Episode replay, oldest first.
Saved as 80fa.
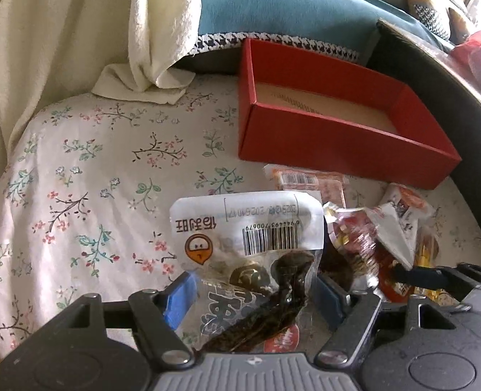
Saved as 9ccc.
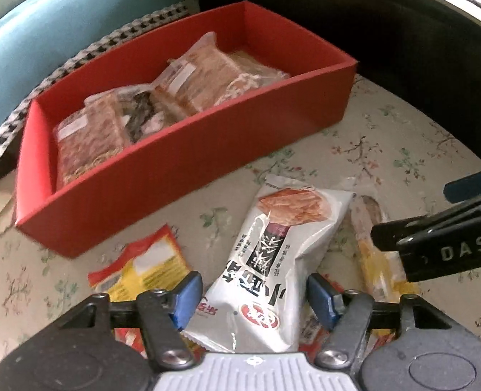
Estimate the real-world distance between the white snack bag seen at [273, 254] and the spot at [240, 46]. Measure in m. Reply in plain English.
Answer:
A straight line from the white snack bag seen at [273, 254] to the spot at [240, 46] would be 0.286 m long.
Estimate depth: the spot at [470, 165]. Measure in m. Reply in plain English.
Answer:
The z-distance from the camera to the spot at [470, 165] is 0.217 m.
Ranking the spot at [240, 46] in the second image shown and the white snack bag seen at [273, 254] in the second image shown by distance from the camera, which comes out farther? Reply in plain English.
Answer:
Looking at the spot at [240, 46] in the second image shown and the white snack bag seen at [273, 254] in the second image shown, the one further back is the spot at [240, 46] in the second image shown.
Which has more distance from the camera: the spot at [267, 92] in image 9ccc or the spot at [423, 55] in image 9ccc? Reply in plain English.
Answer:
Between the spot at [267, 92] in image 9ccc and the spot at [423, 55] in image 9ccc, the one that lies farther from the camera is the spot at [423, 55] in image 9ccc.
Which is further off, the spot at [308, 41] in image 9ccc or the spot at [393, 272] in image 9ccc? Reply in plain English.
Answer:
Between the spot at [308, 41] in image 9ccc and the spot at [393, 272] in image 9ccc, the more distant from the lens is the spot at [308, 41] in image 9ccc.
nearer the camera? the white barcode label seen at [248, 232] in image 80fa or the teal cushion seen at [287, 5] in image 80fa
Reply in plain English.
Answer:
Between the teal cushion seen at [287, 5] in image 80fa and the white barcode label seen at [248, 232] in image 80fa, the nearer to the camera turns out to be the white barcode label.
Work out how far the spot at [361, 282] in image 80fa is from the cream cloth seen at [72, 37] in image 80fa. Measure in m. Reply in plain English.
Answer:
Taking depth into account, the spot at [361, 282] in image 80fa and the cream cloth seen at [72, 37] in image 80fa are 0.399 m apart.
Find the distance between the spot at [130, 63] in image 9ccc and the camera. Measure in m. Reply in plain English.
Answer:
The distance between the lens and the spot at [130, 63] in image 9ccc is 0.266 m.
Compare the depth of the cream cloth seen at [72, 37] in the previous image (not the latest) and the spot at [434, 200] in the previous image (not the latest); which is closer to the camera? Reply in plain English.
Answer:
The cream cloth seen at [72, 37] in the previous image (not the latest) and the spot at [434, 200] in the previous image (not the latest) differ in depth, and the closer of them is the cream cloth seen at [72, 37] in the previous image (not the latest).
